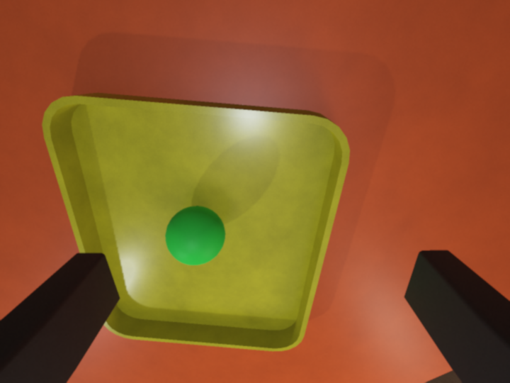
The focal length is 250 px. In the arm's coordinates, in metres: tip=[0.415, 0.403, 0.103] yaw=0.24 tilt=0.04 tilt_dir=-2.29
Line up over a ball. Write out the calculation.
Ball: at (195, 235)
Where the gripper would land: (263, 145)
Offset right in the image ≈ -0.059 m
Offset up in the image ≈ -0.065 m
Image right, in the arm's axes = (cos(yaw), sin(yaw)) = (cos(0.24), sin(0.24)) = (0.971, 0.238)
Image up, in the arm's axes = (-sin(yaw), cos(yaw)) = (-0.238, 0.971)
Move = offset right * image right + offset up * image up = -0.059 * (0.971, 0.238) + (-0.065) * (-0.238, 0.971) = (-0.042, -0.077) m
New position = tip + move = (0.415, 0.403) + (-0.042, -0.077) = (0.373, 0.326) m
Length of the move = sqrt((-0.042)^2 + (-0.077)^2) = 0.088 m
Lined up before moving (within 0.02 m)? 0.088 >= 0.02, so no
